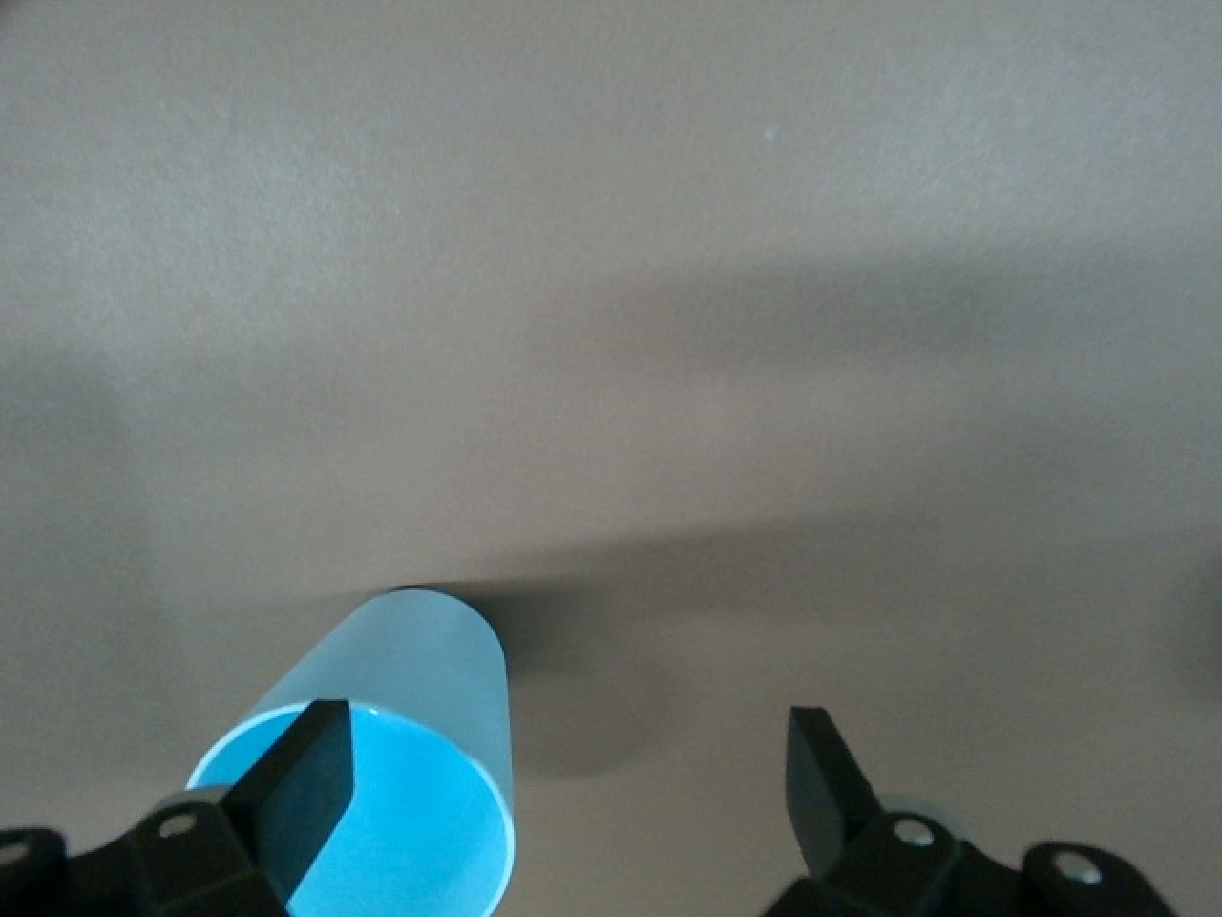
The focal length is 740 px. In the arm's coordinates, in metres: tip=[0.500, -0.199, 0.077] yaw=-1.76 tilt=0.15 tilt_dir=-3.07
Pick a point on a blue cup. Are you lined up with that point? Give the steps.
Blue cup: at (422, 841)
Where the gripper would land: (575, 597)
Gap right in the picture ≈ -0.044 m
Gap up in the picture ≈ -0.052 m
Picture right, in the arm's axes = (cos(yaw), sin(yaw)) = (cos(-1.76), sin(-1.76)) = (-0.188, -0.982)
Picture up, in the arm's axes = (-sin(yaw), cos(yaw)) = (0.982, -0.188)
Move = gap right × picture right + gap up × picture up = -0.044 × (-0.188, -0.982) + (-0.052) × (0.982, -0.188) = (-0.043, 0.053) m
Target = tip + move = (0.500, -0.199) + (-0.043, 0.053) = (0.457, -0.146) m
Distance to move = √((-0.043)² + 0.053²) = 0.068 m
Lined up (within 0.02 m)? 0.068 ≥ 0.02, so no
